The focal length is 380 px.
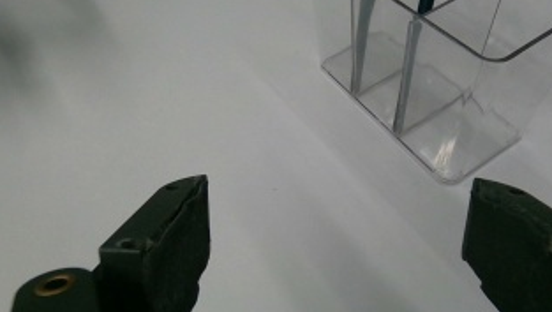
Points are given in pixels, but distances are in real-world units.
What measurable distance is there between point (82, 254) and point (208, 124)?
0.357 ft

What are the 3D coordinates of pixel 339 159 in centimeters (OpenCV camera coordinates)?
(3.8, 0.2, 22.4)

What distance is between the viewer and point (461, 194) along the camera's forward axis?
0.197 meters

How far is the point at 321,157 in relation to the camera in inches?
8.94

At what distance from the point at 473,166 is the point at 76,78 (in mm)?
300

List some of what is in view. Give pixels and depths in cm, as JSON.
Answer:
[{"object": "holder", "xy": [447, 73], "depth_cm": 15.5}]

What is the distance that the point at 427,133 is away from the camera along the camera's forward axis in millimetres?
192

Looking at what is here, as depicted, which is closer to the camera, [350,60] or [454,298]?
[454,298]

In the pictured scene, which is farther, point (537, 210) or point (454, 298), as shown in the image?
point (454, 298)

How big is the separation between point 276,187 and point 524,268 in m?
0.157

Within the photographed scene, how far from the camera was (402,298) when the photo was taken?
0.568ft

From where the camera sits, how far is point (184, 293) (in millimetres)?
81

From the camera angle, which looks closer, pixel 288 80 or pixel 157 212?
pixel 157 212

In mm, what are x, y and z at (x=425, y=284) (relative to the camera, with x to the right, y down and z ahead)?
(71, 61, 175)

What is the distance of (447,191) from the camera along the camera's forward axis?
19.9 cm

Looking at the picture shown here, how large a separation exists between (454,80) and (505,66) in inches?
0.89

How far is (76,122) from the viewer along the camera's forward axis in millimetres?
289

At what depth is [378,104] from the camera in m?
0.224
